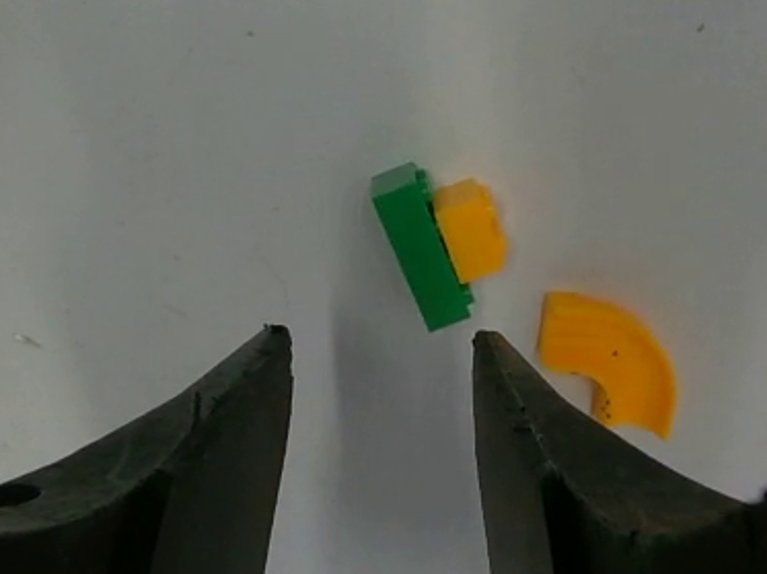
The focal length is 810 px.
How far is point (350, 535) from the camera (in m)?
0.204
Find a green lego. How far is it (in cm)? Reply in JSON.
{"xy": [422, 245], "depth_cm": 16.2}
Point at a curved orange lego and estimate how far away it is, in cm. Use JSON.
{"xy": [611, 359], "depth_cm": 18.1}
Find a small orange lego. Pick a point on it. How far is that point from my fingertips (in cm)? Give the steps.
Where the fingertips would meet: pixel (378, 347), depth ≈ 14.9 cm
Small orange lego: pixel (471, 227), depth ≈ 16.2 cm
Forward = object depth − fingertip depth = 16.2 − 14.9 = 1.3 cm
Right of the fingertips ≈ 1.8 cm
Down from the fingertips ≈ -2.2 cm
Straight-line distance = √(forward² + right² + down²) = √(1.3² + 1.8² + (-2.2)²) = 3.1 cm
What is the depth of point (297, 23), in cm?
16.0
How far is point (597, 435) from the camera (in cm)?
9.5
